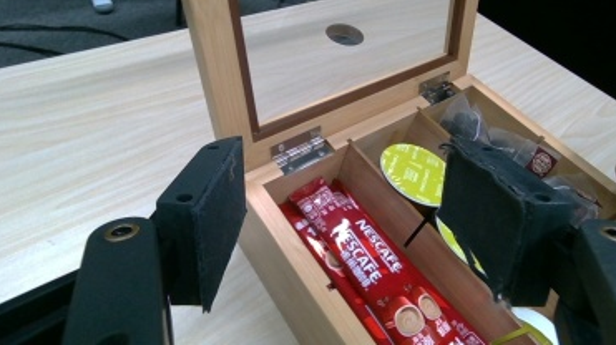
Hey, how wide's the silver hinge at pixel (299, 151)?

0.7 inches.

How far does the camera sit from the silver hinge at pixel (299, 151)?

8.9 inches.

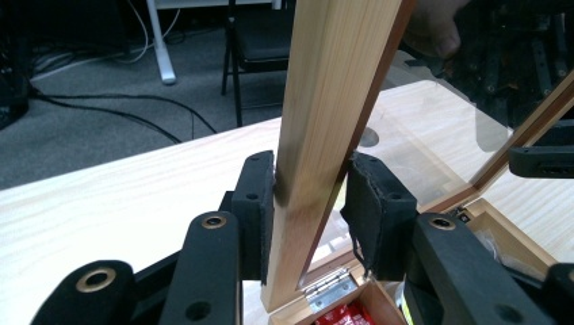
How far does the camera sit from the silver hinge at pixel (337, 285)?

8.2 inches.

